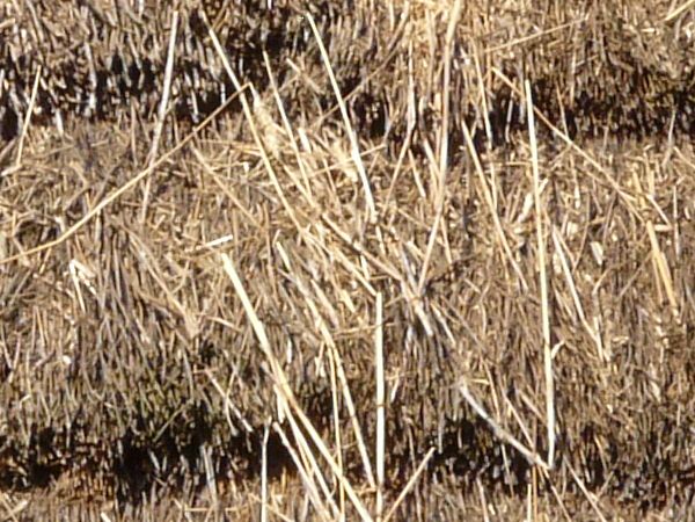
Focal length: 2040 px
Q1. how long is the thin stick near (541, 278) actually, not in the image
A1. 0.25 m

